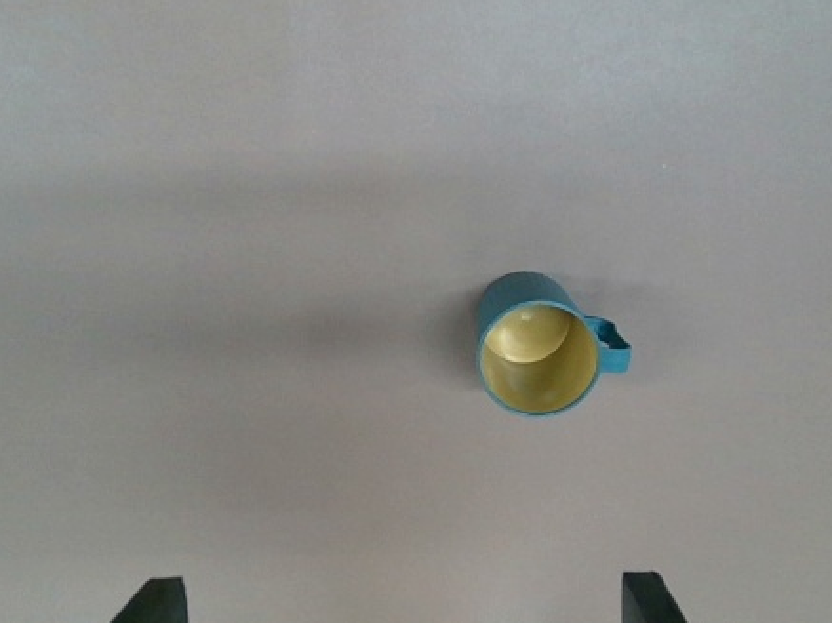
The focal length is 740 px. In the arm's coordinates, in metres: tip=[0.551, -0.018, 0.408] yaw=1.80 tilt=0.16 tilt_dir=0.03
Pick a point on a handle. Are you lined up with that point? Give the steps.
Handle: at (615, 353)
Spot straight below the gripper: (452, 248)
Offset right in the picture ≈ 0.113 m
Offset up in the picture ≈ -0.059 m
Picture right, in the arm's axes = (cos(yaw), sin(yaw)) = (cos(1.80), sin(1.80)) = (-0.227, 0.974)
Picture up, in the arm's axes = (-sin(yaw), cos(yaw)) = (-0.974, -0.227)
Move = offset right * picture right + offset up * picture up = 0.113 * (-0.227, 0.974) + (-0.059) * (-0.974, -0.227) = (0.032, 0.123) m
Goal = tip + move = (0.551, -0.018) + (0.032, 0.123) = (0.583, 0.105) m
Length of the move = sqrt(0.032^2 + 0.123^2) = 0.127 m
Lined up (within 0.02 m)? 0.127 >= 0.02, so no
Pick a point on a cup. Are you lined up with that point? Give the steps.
Cup: at (545, 353)
Spot straight below the gripper: (452, 248)
Offset right in the picture ≈ 0.073 m
Offset up in the picture ≈ -0.084 m
Picture right, in the arm's axes = (cos(yaw), sin(yaw)) = (cos(1.80), sin(1.80)) = (-0.227, 0.974)
Picture up, in the arm's axes = (-sin(yaw), cos(yaw)) = (-0.974, -0.227)
Move = offset right * picture right + offset up * picture up = 0.073 * (-0.227, 0.974) + (-0.084) * (-0.974, -0.227) = (0.065, 0.090) m
Goal = tip + move = (0.551, -0.018) + (0.065, 0.090) = (0.616, 0.072) m
Length of the move = sqrt(0.065^2 + 0.090^2) = 0.111 m
Lined up (within 0.02 m)? 0.111 >= 0.02, so no
